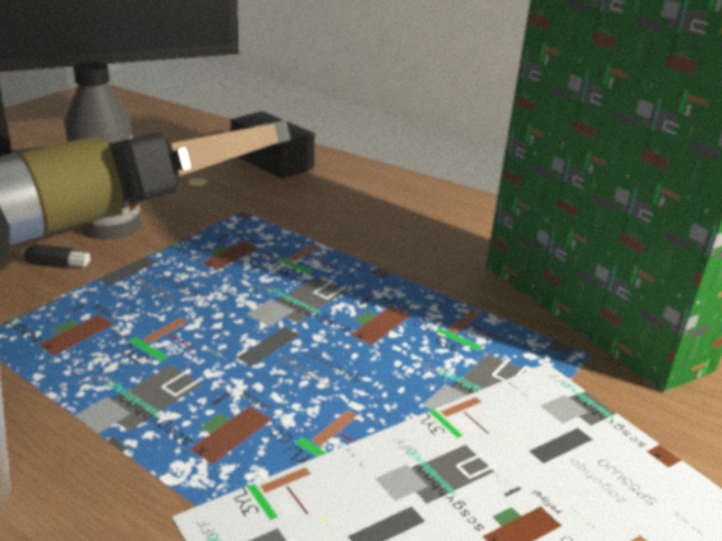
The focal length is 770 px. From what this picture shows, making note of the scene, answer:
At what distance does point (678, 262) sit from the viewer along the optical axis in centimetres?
52.4

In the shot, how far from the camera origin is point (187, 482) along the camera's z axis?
1.485 feet

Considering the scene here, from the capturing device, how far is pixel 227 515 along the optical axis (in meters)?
0.433

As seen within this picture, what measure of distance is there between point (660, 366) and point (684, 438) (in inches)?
2.21

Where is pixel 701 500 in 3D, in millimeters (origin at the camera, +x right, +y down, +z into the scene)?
(201, 137, 472)

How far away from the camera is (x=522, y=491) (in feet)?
1.532

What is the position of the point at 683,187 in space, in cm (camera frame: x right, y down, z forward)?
(20.4, -5.3, 50.9)

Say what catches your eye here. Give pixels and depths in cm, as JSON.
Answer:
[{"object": "box", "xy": [661, 126], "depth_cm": 51.3}, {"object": "plug", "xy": [55, 256], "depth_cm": 65.0}]

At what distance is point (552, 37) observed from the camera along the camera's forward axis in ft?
1.884

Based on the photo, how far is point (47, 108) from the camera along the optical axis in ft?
3.317

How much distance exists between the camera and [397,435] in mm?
502

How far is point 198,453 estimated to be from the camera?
474 mm
